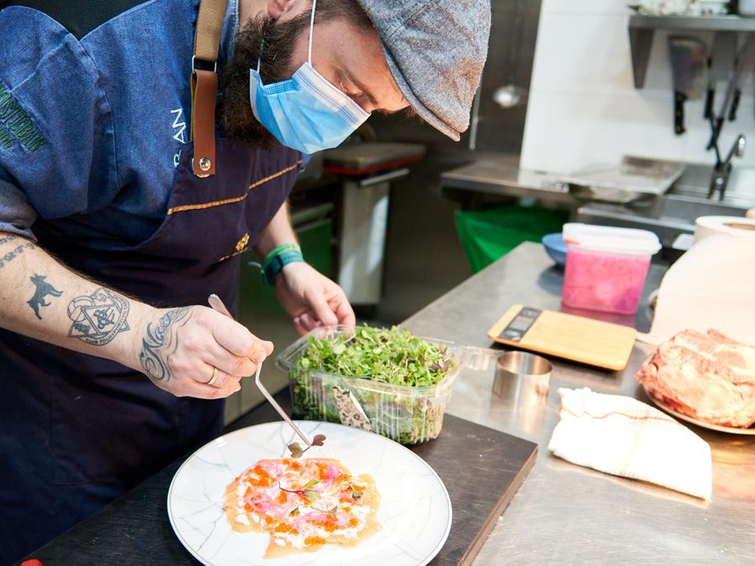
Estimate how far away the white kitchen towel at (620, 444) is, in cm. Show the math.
Edge pixels: (553, 428), (712, 473)
True size ≈ 26.5 cm
Size in the image = sqrt((712 - 553)^2 + (473 - 428)^2) = 165 px
Focal length ≈ 670 px
Depth = focal length * true size / size in the image = 670 * 26.5 / 165 = 107.6 cm
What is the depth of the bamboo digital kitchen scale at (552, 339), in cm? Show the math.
Edge pixels: (496, 321), (631, 351)
True size ≈ 30.5 cm
Size in the image = sqrt((631 - 496)^2 + (351 - 321)^2) = 138 px
Depth = focal length * true size / size in the image = 670 * 30.5 / 138 = 148.1 cm
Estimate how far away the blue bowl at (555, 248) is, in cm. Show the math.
Edge pixels: (549, 233), (562, 267)
True size ≈ 11.0 cm
Size in the image = sqrt((562 - 549)^2 + (267 - 233)^2) = 36 px
Depth = focal length * true size / size in the image = 670 * 11.0 / 36 = 204.7 cm
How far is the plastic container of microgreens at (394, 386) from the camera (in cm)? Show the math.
Edge pixels: (280, 354), (449, 398)
True size ≈ 27.8 cm
Size in the image = sqrt((449 - 280)^2 + (398 - 354)^2) = 175 px
Depth = focal length * true size / size in the image = 670 * 27.8 / 175 = 106.4 cm
